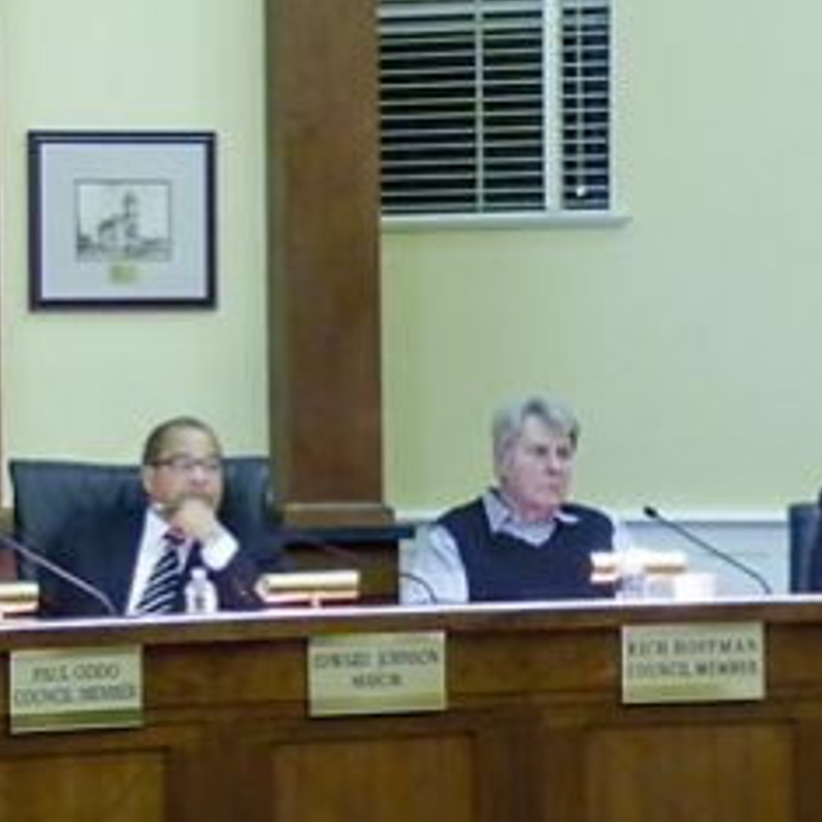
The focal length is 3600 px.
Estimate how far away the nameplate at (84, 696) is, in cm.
576.6
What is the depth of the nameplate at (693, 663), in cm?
609.4
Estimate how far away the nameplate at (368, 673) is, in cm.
598.0
